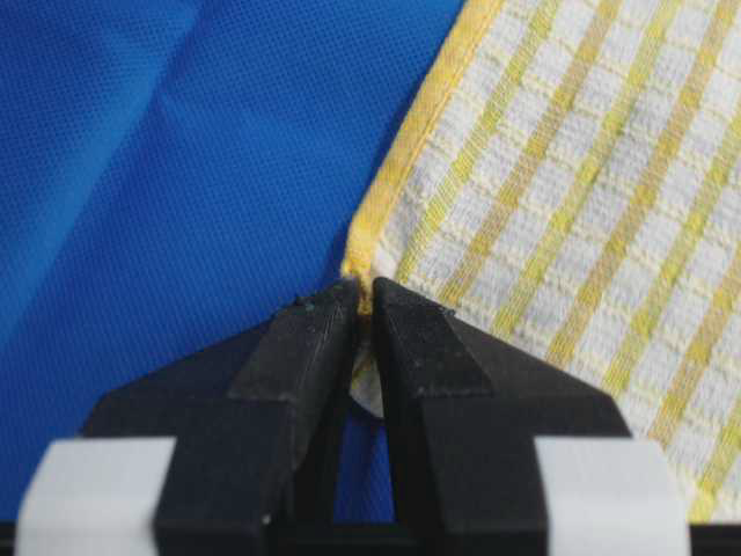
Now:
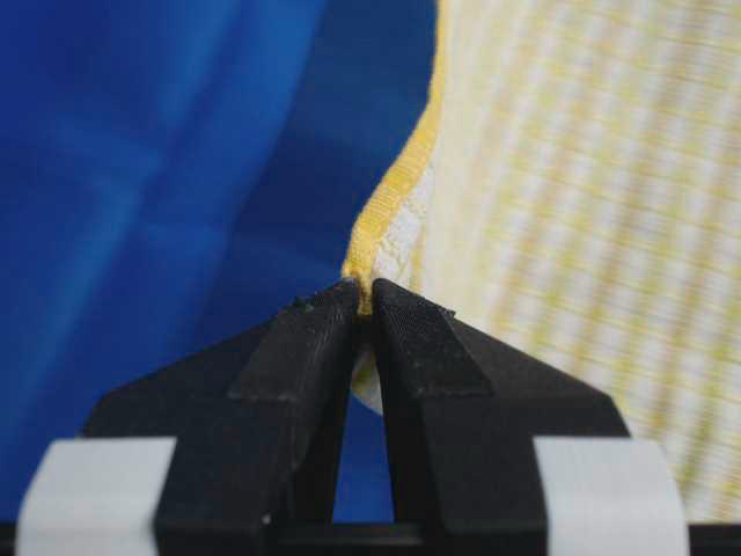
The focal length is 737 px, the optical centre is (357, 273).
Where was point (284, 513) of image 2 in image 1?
on the gripper
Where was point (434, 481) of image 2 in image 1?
on the gripper
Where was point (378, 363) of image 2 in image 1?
on the gripper
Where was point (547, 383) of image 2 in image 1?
on the gripper
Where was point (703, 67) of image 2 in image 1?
out of view
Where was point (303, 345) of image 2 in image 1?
on the gripper
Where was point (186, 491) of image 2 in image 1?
on the gripper
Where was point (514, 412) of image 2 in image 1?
on the gripper
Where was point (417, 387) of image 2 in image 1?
on the gripper
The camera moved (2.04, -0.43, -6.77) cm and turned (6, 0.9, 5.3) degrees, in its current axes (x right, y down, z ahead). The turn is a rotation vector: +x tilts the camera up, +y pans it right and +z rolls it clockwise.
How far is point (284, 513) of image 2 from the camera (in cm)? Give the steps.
Match in image 1: it moves with the camera, so can't triangulate
Depth by eye ≈ 7.9 cm
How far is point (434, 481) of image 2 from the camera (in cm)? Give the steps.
Match in image 1: it moves with the camera, so can't triangulate
Depth by eye ≈ 7.6 cm
